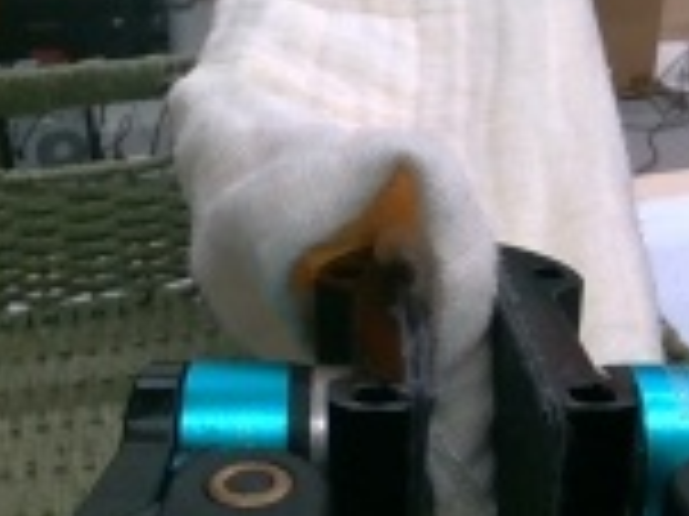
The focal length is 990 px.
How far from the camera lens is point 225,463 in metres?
0.073

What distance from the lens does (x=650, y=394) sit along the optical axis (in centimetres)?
8.3

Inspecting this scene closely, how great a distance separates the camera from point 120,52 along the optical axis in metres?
2.863

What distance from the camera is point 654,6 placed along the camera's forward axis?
8.828 feet

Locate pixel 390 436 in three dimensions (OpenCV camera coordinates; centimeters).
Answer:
(0.4, 1.5, 8.1)

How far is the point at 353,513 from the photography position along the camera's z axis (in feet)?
0.271

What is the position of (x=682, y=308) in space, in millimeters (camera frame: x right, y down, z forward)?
(166, 25, 485)

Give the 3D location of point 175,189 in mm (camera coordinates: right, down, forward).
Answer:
(-78, -32, 462)

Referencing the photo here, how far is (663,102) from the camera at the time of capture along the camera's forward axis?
109.62 inches

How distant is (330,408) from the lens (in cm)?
8.2

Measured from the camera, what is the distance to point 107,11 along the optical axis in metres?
2.809

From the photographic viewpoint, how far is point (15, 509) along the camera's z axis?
34.7 centimetres
